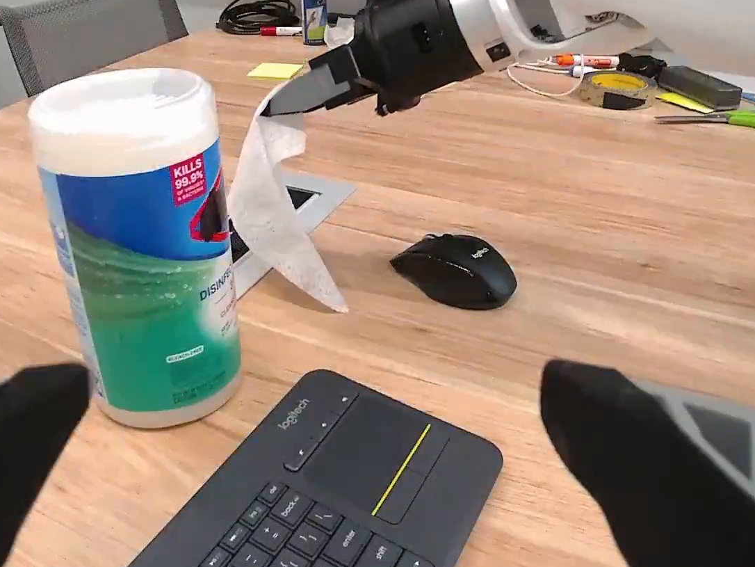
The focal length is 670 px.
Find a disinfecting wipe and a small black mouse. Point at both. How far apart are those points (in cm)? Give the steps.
Disinfecting wipe: pixel (131, 138), depth ≈ 34.6 cm
Small black mouse: pixel (458, 267), depth ≈ 53.5 cm
Offset in the image plane ≈ 22.5 cm
Depth offset = 53.5 - 34.6 = 18.9 cm
Total distance = sqrt(offset in the image plane^2 + depth offset^2) = sqrt(22.5^2 + 18.9^2) = 29.4 cm
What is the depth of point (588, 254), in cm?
60.9
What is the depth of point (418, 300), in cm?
55.4
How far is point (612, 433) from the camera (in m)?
0.09
